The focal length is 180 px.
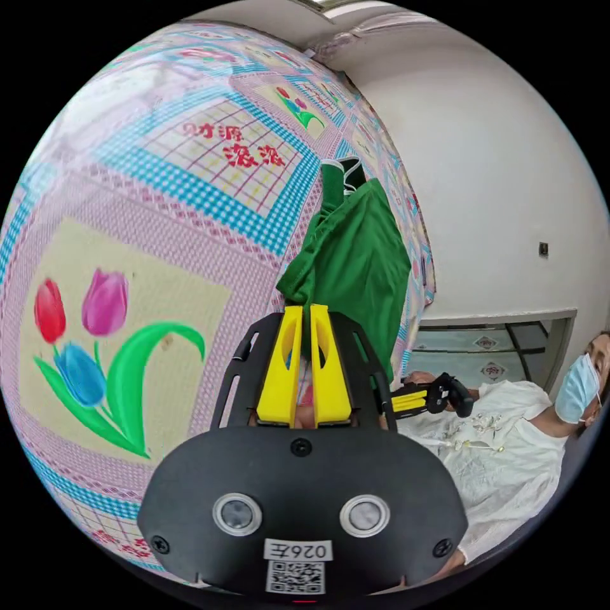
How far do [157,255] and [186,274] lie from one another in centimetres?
3.4

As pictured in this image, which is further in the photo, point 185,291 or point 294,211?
point 294,211

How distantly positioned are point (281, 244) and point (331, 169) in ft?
0.72

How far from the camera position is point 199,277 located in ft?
0.51

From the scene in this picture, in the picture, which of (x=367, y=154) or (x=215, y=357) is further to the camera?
(x=367, y=154)

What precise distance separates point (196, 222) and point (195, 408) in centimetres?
19.0

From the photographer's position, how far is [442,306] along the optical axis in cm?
144.7

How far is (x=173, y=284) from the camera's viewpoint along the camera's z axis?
0.452ft

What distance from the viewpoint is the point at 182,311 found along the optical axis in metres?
0.14

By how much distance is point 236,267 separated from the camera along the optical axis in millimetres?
184

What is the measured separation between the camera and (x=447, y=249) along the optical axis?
120.0 cm

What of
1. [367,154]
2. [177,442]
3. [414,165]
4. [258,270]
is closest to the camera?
[177,442]

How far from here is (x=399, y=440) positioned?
0.152 feet

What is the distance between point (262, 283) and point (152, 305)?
0.399 ft

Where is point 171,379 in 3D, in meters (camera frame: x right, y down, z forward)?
(-0.125, 0.063, 0.128)

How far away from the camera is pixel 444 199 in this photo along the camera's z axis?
3.338 feet

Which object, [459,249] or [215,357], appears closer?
[215,357]

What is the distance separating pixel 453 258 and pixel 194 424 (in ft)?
5.96

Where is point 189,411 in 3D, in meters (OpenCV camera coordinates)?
(-0.115, 0.098, 0.134)

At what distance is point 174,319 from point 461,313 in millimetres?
1990

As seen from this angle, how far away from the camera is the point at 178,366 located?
0.440 feet

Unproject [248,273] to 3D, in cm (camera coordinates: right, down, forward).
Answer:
(-6.9, -4.2, 19.5)

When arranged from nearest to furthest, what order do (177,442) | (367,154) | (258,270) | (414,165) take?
(177,442), (258,270), (367,154), (414,165)
